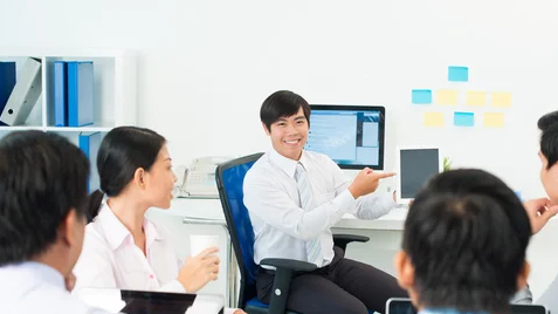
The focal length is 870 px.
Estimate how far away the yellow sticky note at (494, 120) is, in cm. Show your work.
Opposite edges: (483, 120), (504, 120)
Physical size ≈ 10.5 cm
Size in the image = 504 - 483 = 21 px
Depth = focal length × physical size / size in the image = 870 × 10.5 / 21 = 435.0 cm
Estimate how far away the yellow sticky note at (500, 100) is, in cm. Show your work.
Opposite edges: (490, 99), (511, 99)
Physical size ≈ 10.4 cm
Size in the image = 511 - 490 = 21 px
Depth = focal length × physical size / size in the image = 870 × 10.4 / 21 = 430.9 cm
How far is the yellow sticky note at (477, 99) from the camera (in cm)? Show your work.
Opposite edges: (465, 98), (486, 98)
Physical size ≈ 10.1 cm
Size in the image = 486 - 465 = 21 px
Depth = focal length × physical size / size in the image = 870 × 10.1 / 21 = 418.4 cm
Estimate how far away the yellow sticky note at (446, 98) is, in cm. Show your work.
Opposite edges: (436, 97), (457, 97)
Physical size ≈ 10.5 cm
Size in the image = 457 - 436 = 21 px
Depth = focal length × physical size / size in the image = 870 × 10.5 / 21 = 435.0 cm
